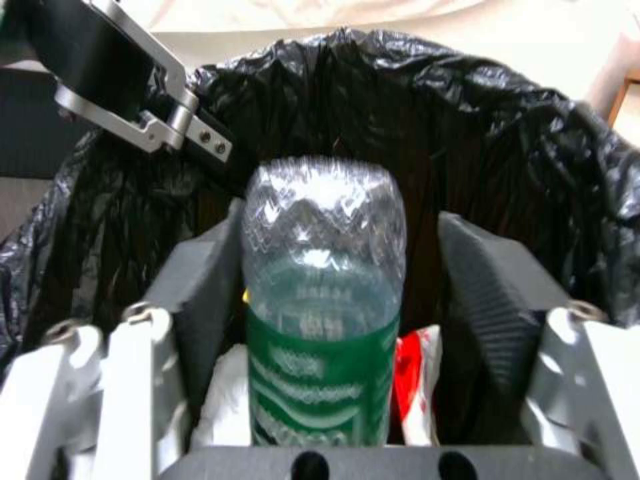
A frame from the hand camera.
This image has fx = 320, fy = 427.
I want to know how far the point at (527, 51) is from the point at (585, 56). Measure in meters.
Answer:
approximately 0.117m
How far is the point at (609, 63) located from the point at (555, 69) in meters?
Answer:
approximately 0.109m
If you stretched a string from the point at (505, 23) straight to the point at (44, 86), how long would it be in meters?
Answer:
approximately 0.699m
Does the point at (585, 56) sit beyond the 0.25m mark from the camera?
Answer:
yes
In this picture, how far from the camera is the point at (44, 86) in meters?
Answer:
approximately 0.439m
